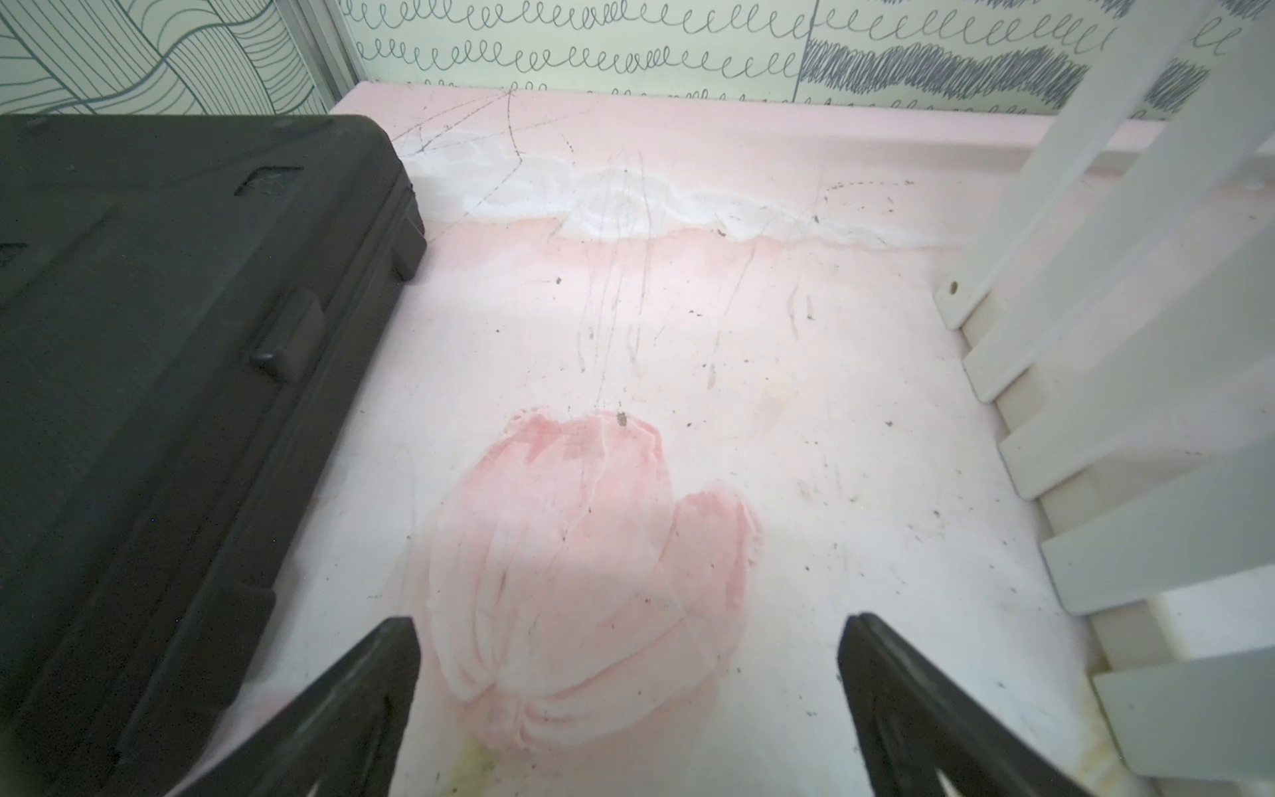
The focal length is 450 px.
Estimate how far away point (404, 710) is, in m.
0.09
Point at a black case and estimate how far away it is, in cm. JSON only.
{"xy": [210, 250], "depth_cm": 14.6}
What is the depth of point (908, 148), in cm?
30.1
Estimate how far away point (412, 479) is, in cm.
17.1
